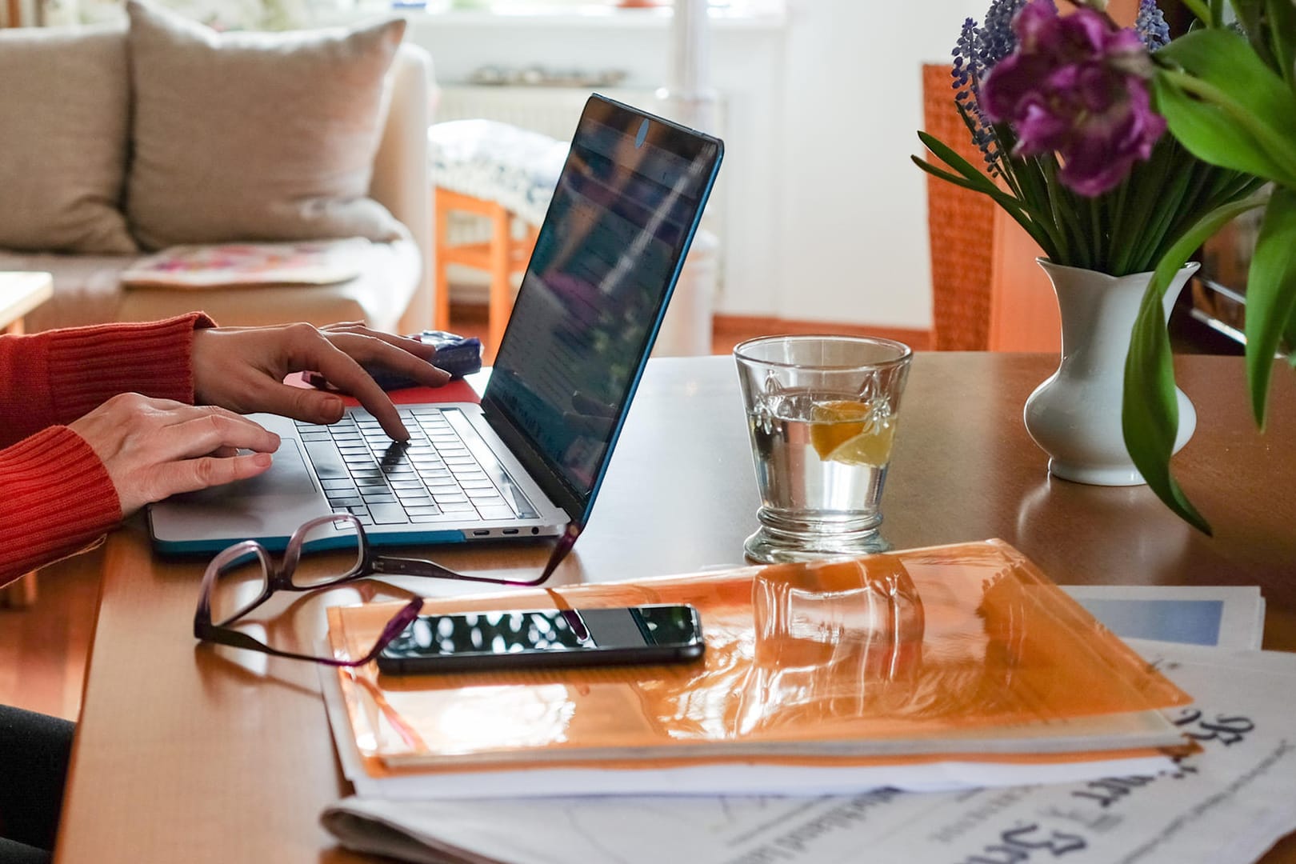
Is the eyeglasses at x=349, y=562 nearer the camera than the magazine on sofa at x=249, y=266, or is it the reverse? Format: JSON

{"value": "eyeglasses"}

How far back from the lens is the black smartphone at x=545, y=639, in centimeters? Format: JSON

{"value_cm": 81.2}

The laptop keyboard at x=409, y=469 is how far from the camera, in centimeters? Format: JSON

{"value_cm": 105.2}

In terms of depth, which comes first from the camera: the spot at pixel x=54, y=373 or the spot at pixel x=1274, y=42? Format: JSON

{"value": "spot at pixel x=1274, y=42"}

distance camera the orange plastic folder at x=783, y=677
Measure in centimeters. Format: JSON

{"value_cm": 78.8}

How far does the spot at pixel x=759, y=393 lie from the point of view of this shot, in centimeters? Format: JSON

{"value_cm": 93.7}

